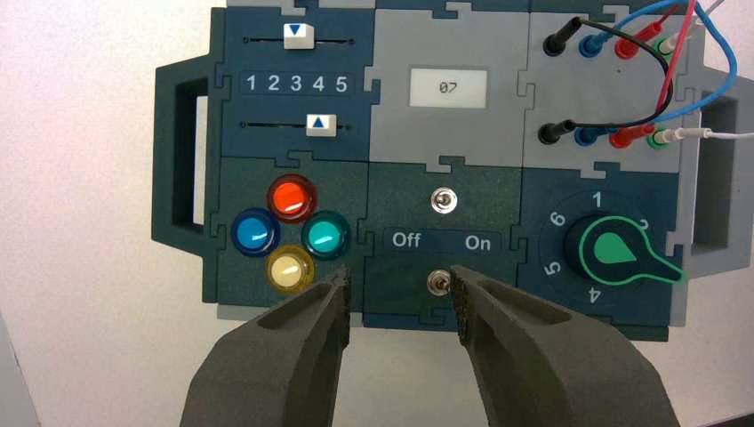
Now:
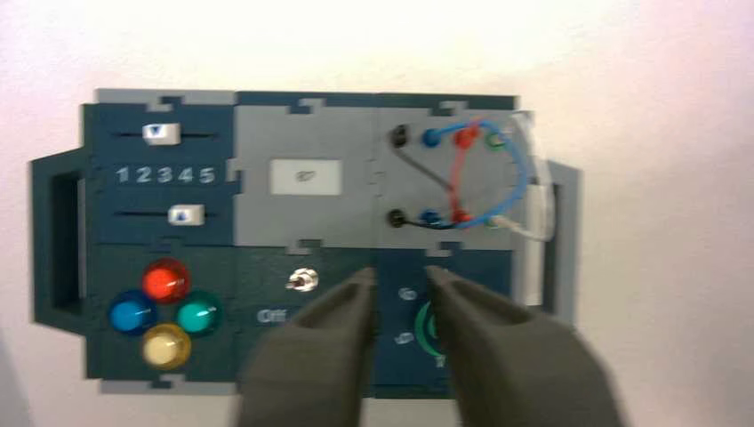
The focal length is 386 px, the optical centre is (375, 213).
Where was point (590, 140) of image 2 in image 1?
hidden
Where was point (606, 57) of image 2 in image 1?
out of view
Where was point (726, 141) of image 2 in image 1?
out of view
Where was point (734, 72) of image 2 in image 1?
out of view
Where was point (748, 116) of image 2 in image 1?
out of view
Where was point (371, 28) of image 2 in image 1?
out of view
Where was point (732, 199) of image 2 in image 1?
out of view
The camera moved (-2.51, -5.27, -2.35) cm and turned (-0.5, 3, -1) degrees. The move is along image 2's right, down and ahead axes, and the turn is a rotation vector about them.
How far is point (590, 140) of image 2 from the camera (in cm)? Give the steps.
Match in image 1: hidden, so can't triangulate
Depth by eye ≈ 35.9 cm
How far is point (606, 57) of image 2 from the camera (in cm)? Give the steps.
Match in image 1: out of view, so can't triangulate
Depth by eye ≈ 35.4 cm
